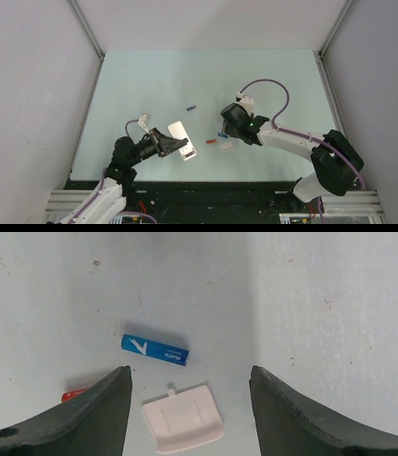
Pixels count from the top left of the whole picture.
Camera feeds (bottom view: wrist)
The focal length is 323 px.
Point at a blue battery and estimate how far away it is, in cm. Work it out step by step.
Pixel: (154, 351)
Endpoints: (121, 340), (187, 358)
Size in pixels = sqrt((187 - 121)^2 + (358 - 340)^2) = 68 px
Physical size: about 4.4 cm
Depth = focal length * physical size / size in pixels = 323 * 4.4 / 68 = 20.9 cm
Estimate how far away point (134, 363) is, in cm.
21.4
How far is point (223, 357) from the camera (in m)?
0.202
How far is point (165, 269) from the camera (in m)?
0.198
